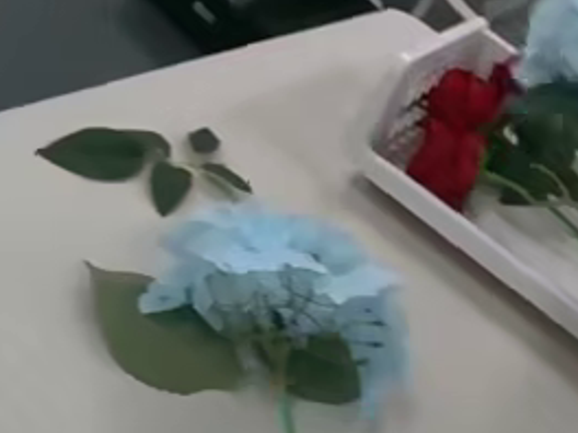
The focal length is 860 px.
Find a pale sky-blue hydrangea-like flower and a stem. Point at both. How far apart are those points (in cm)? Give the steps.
Pale sky-blue hydrangea-like flower: pixel (237, 267), depth ≈ 47.3 cm
Stem: pixel (285, 399), depth ≈ 53.5 cm
Gap in the image plane ≈ 9.1 cm
Depth gap = 53.5 − 47.3 = 6.2 cm
Distance = √(gap in the image plane² + depth gap²) = √(9.1² + 6.2²) = 11.0 cm
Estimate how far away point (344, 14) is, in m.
2.690
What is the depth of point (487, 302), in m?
0.735
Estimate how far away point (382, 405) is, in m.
0.575
